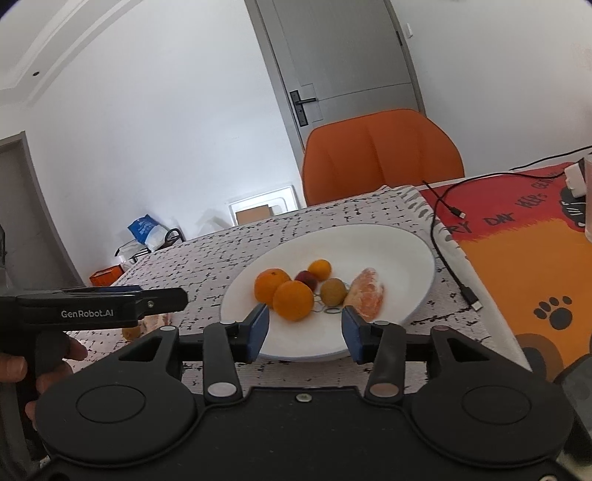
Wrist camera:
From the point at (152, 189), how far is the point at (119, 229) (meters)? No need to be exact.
0.5 meters
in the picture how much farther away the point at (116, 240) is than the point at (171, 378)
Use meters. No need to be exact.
2.0 meters
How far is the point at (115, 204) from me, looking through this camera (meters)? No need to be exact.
1.9 meters
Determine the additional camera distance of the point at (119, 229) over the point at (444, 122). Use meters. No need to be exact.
0.8 meters
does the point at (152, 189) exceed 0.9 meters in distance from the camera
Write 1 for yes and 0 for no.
1
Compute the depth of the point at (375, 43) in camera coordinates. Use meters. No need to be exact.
1.3 meters
